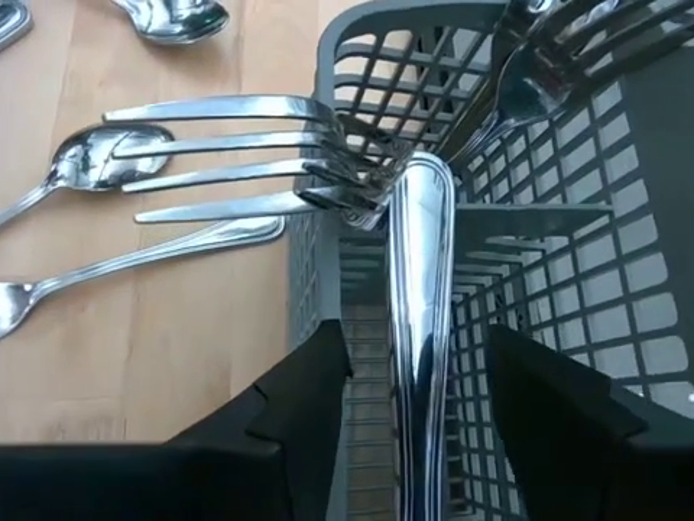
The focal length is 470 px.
direct distance the shiny utensil handle at 418,310–the basket at 690,188	0.074 metres.
depth at point 503,171	0.186 metres.
camera distance point 44,381 minus point 541,113	0.076 metres.
depth of the shiny utensil handle at 418,310	0.102 metres.
direct distance point 44,381–point 127,220	0.081 metres.
the basket at 690,188 observed depth	0.110 metres.
camera range to point 334,177	0.111 metres.
nearer item, point 547,363 vs point 127,220	Point 547,363.
